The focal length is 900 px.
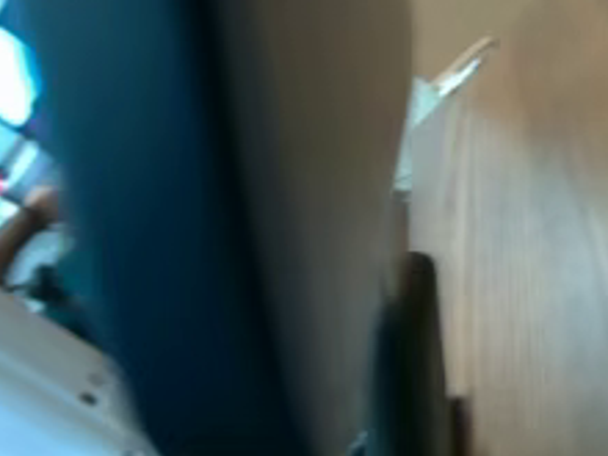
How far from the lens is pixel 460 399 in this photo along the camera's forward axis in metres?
0.579

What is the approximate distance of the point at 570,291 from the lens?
21.08 inches

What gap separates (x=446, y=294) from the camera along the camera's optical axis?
67.2 cm

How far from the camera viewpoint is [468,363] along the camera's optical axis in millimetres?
592

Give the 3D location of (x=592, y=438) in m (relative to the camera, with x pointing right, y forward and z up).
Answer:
(0.151, 0.448, -0.110)

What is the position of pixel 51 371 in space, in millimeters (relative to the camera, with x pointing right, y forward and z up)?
(-95, 360, -55)

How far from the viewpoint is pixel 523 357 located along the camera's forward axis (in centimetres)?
54.1

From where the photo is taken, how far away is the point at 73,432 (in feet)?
1.180

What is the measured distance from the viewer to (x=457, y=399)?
22.89 inches

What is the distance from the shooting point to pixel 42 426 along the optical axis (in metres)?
0.356

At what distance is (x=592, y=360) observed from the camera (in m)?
0.482
